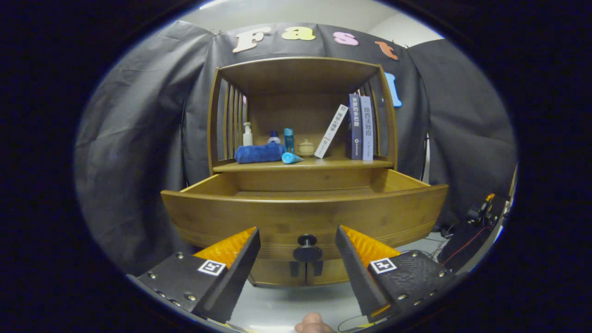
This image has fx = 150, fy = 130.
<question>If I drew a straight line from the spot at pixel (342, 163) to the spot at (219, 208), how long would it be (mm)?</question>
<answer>352 mm</answer>
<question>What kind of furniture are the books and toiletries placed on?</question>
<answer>A wooden cabinet with shelf</answer>
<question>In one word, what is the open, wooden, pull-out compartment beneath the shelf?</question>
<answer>Drawer</answer>
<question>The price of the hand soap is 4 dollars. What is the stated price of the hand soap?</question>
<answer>4 dollars</answer>
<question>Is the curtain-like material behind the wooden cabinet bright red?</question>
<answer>No, it is dark grey.</answer>
